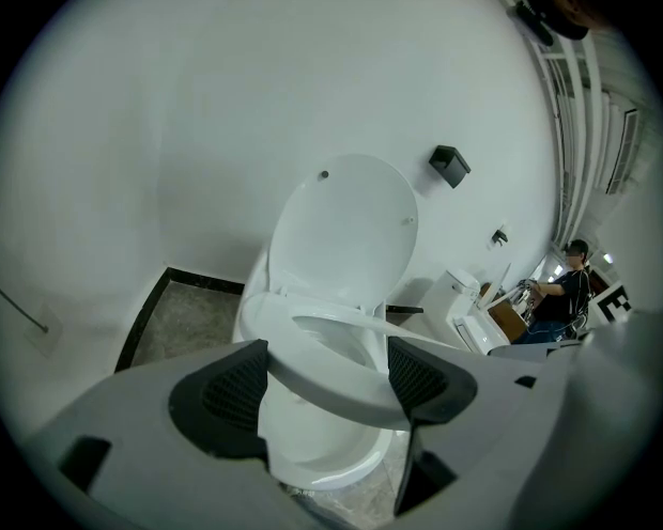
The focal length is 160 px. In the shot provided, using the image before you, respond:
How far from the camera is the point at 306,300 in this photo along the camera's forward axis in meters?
0.413

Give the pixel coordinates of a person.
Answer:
(561, 300)

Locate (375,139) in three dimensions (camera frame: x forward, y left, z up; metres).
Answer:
(0.503, -0.169, 0.474)

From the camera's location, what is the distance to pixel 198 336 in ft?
1.751

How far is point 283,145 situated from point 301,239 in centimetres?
37.2

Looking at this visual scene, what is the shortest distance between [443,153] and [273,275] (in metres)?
0.822

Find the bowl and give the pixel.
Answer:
(320, 449)

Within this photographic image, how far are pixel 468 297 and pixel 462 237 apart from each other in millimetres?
423

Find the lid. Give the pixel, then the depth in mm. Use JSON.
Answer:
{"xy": [347, 234], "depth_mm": 387}

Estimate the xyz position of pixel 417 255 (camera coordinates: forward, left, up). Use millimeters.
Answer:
(960, -551, 57)

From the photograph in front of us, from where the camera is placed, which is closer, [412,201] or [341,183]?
[341,183]

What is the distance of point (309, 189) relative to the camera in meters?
0.320

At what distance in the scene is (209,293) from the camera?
0.710m

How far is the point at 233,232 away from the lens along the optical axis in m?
0.607

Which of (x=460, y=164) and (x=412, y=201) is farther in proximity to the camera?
(x=460, y=164)

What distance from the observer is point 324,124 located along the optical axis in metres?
0.441

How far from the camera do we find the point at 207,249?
618mm

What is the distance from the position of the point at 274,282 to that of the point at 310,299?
0.105 m

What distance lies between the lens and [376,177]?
1.110 feet
